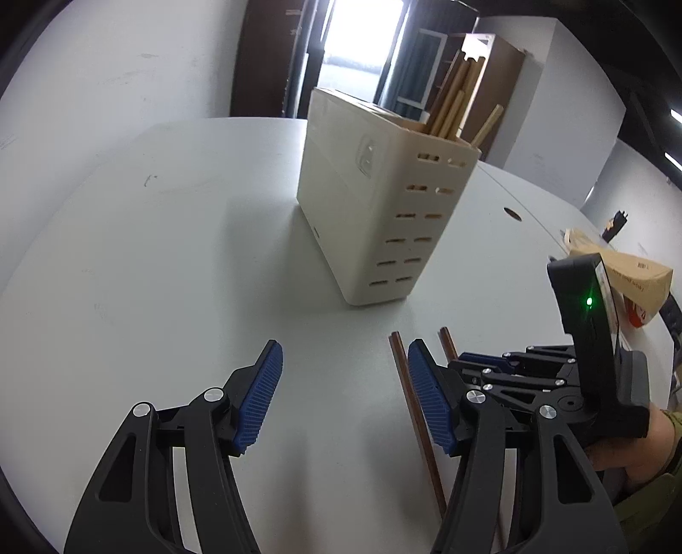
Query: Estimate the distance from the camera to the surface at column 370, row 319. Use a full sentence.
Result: The surface at column 370, row 319 is at a depth of 0.239 m.
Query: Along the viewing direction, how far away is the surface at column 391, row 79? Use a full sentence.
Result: In camera coordinates, the surface at column 391, row 79 has a depth of 2.287 m.
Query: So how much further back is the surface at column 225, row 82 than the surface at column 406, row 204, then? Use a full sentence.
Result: The extra depth of the surface at column 225, row 82 over the surface at column 406, row 204 is 1.121 m.
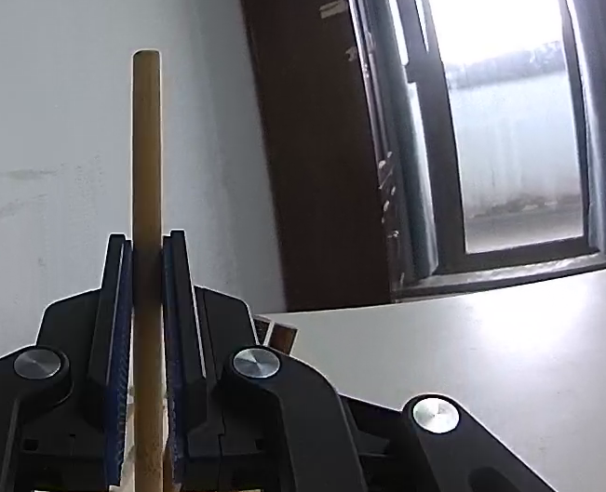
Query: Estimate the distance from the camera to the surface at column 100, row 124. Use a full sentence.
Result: The surface at column 100, row 124 is at a depth of 1.193 m.
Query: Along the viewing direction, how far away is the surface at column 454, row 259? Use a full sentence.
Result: In camera coordinates, the surface at column 454, row 259 has a depth of 3.226 m.
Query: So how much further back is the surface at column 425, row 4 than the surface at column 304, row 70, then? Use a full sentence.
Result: The extra depth of the surface at column 425, row 4 over the surface at column 304, row 70 is 0.864 m.
